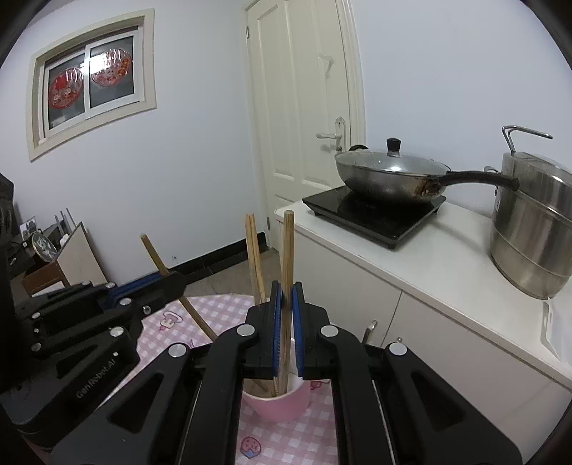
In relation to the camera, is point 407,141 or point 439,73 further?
point 407,141

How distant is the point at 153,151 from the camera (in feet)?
3.91

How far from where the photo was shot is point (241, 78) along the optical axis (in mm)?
1297

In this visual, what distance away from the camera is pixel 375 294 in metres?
0.38

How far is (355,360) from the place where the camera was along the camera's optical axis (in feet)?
0.20

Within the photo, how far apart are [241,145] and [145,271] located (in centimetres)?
119.1

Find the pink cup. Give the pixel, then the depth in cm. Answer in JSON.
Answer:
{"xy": [277, 406], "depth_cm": 16.3}

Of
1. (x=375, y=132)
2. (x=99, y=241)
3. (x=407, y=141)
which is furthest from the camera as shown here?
(x=99, y=241)

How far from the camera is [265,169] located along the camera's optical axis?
1.55m

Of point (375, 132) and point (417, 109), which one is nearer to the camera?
point (417, 109)

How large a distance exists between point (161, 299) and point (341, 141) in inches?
37.77

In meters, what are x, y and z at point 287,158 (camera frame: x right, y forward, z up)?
(0.014, 1.292, 0.450)

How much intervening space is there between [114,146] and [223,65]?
926 millimetres

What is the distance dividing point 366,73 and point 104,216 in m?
1.68

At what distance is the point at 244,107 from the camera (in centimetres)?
140.7

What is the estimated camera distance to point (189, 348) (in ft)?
0.21

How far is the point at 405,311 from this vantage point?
13.07 inches

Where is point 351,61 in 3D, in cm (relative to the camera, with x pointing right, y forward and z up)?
(26.6, 66.6, 69.2)
